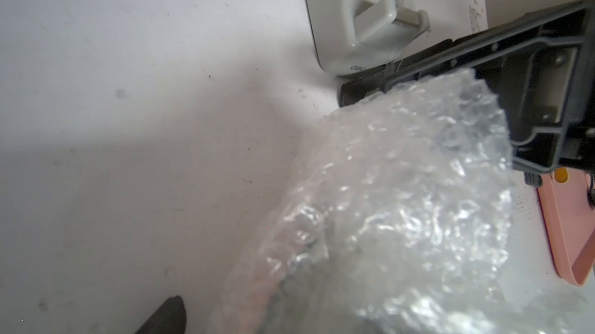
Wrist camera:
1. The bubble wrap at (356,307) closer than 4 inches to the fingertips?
Yes.
